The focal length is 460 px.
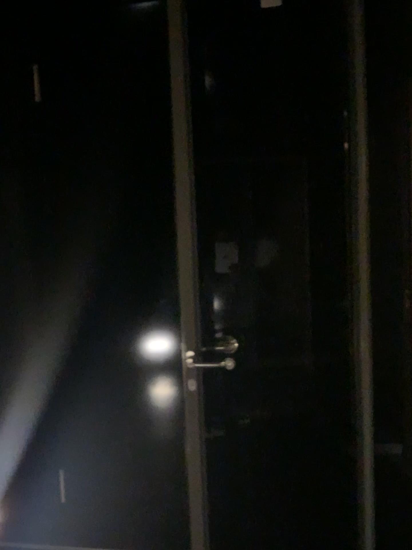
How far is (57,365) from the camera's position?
2158mm

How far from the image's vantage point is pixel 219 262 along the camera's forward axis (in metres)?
1.91

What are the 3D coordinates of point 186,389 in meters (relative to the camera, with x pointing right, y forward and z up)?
(-0.07, 1.85, -0.48)

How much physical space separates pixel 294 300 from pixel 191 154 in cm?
74

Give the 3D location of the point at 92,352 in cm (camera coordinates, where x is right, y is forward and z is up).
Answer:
(-52, 212, -38)

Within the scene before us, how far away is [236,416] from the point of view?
6.66 feet

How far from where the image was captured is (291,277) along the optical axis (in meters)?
1.96

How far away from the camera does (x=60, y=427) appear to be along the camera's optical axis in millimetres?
2180

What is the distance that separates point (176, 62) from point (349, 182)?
2.64 feet

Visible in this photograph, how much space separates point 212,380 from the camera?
6.66 ft

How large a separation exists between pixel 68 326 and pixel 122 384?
36cm

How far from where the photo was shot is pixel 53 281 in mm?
2133

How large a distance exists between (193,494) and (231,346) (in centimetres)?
68

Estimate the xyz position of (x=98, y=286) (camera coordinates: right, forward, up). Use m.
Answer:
(-0.48, 2.10, -0.08)

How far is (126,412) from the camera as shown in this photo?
212 centimetres

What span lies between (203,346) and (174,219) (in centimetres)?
55

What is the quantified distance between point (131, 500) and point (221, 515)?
42cm

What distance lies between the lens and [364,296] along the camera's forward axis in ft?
6.15
